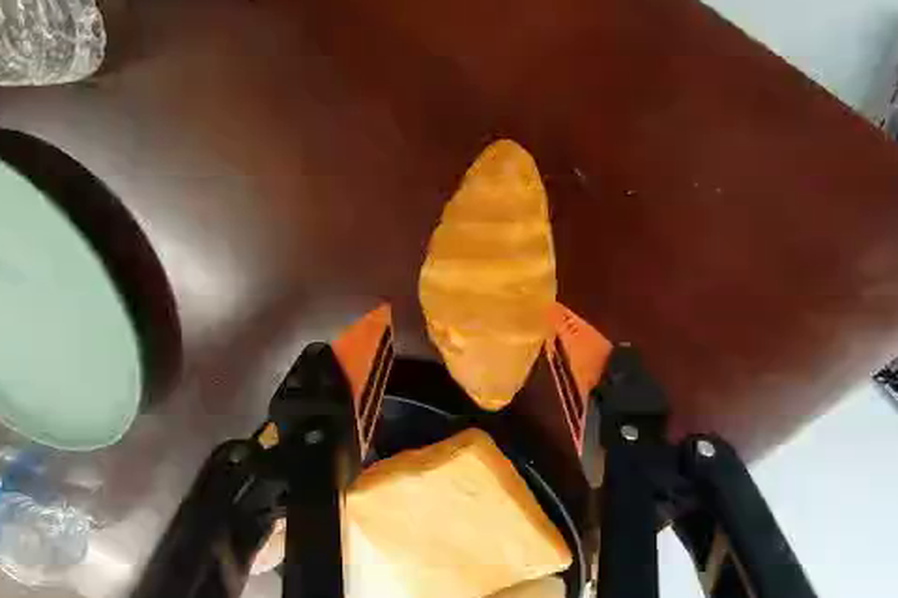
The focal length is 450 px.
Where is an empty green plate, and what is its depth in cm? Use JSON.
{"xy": [12, 294], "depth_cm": 33.3}
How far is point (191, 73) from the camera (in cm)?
24.0
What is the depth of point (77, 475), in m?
0.409
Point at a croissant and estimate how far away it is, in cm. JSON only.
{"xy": [491, 264], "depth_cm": 19.7}
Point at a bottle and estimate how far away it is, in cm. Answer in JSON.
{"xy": [4, 19], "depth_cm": 19.6}
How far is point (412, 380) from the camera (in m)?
0.279
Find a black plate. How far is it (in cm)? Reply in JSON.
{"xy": [552, 503], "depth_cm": 27.1}
